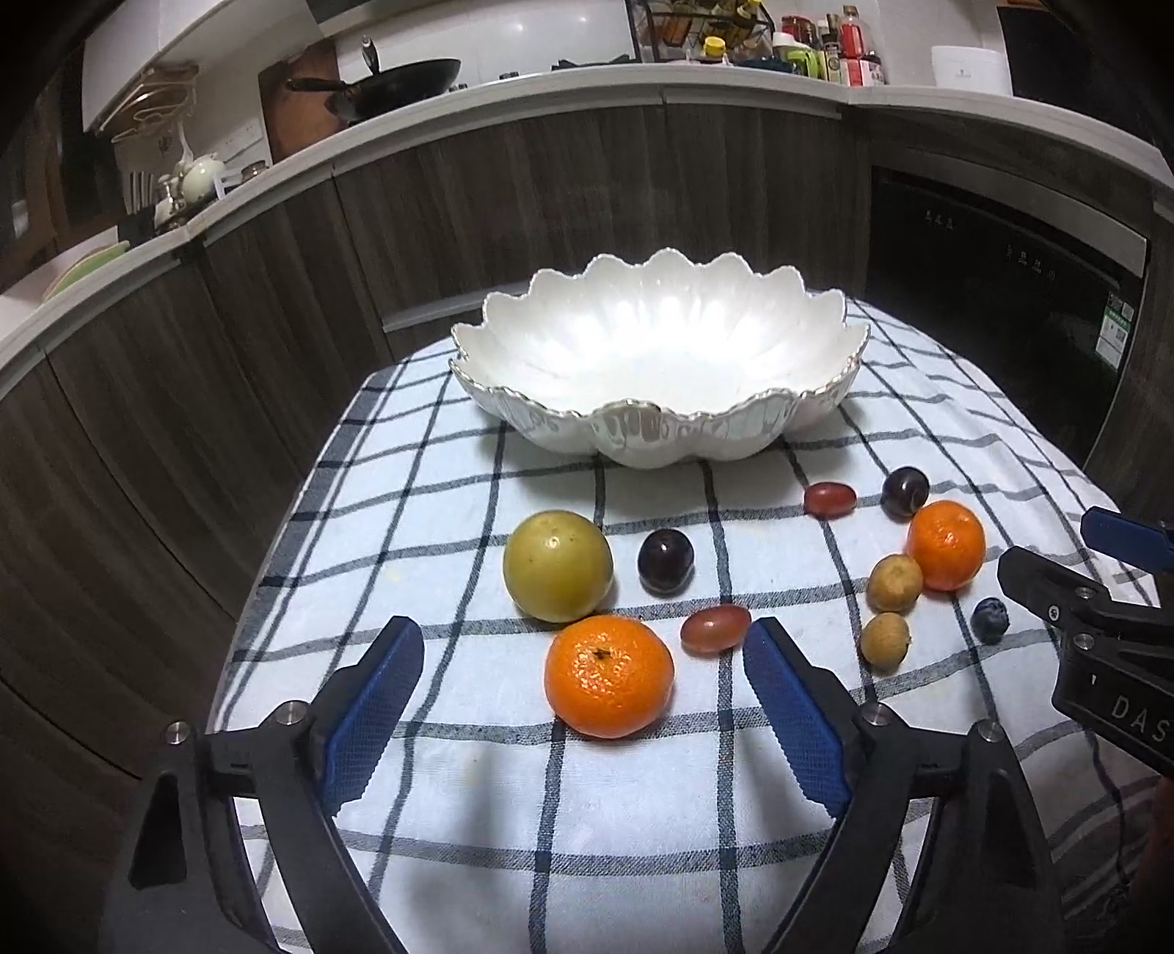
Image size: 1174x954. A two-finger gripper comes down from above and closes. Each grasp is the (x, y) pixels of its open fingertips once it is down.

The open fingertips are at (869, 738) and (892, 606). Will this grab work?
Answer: No

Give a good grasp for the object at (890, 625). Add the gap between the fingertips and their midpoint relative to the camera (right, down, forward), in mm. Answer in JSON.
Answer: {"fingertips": [[842, 619], [916, 680]], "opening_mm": 45, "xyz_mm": [123, 62, 149]}

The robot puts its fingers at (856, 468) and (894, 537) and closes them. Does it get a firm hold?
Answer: No

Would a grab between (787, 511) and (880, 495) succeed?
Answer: No

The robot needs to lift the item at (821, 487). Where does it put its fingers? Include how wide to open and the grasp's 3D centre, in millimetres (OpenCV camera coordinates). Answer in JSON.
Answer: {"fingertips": [[814, 471], [848, 543]], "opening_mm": 56, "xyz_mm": [133, 3, 214]}

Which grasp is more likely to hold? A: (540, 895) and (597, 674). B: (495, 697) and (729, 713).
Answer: B

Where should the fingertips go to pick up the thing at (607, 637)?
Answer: [[521, 705], [699, 666]]

